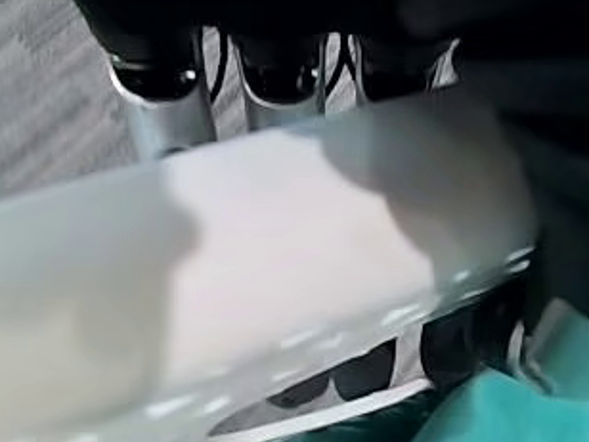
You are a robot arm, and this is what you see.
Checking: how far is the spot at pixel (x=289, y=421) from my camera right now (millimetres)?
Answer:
112 millimetres from the camera.
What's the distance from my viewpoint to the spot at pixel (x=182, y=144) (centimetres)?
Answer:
Approximately 12.3 centimetres.
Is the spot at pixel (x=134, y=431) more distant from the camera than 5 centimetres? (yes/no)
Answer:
yes
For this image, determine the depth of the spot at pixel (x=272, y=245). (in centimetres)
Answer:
The camera is 7.2 centimetres from the spot at pixel (x=272, y=245).
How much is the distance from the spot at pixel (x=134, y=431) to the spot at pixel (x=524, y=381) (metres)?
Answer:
Close to 0.070 metres.
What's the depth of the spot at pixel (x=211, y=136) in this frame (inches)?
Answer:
Around 5.0 inches.
